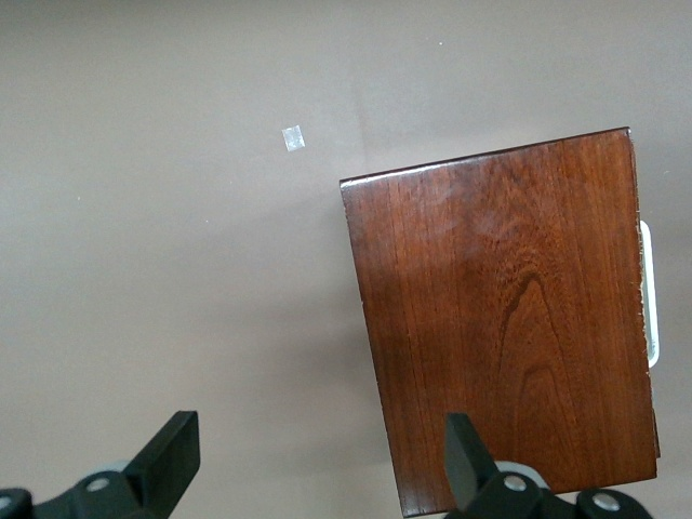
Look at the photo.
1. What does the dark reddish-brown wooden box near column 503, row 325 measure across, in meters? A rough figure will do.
0.25 m
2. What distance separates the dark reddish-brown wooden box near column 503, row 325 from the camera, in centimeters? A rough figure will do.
39 cm
